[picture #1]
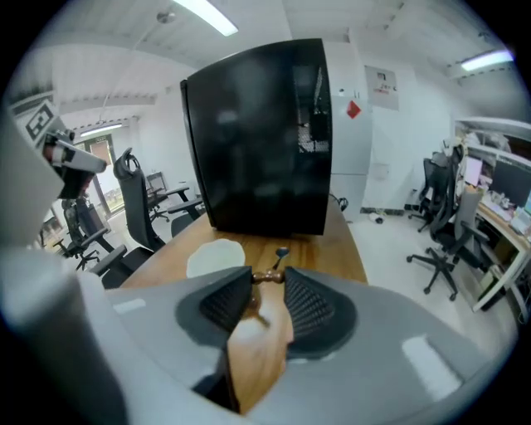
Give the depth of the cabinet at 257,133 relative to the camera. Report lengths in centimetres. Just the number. 24.4
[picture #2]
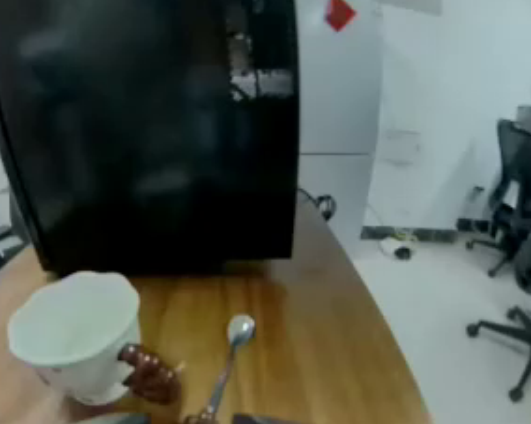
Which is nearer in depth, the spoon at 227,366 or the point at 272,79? spoon at 227,366
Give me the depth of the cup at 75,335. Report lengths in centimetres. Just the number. 19.3
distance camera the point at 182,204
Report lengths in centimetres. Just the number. 32.9
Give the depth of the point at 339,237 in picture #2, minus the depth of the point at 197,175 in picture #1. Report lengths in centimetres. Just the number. 145.2
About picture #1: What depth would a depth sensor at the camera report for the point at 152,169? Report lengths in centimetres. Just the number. 302.3
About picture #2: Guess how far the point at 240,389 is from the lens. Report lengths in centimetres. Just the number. 20.8
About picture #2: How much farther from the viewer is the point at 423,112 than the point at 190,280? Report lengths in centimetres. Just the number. 150.2
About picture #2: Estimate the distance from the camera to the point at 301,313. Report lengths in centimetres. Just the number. 31.1
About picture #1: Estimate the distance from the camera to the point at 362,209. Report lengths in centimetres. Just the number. 162.6
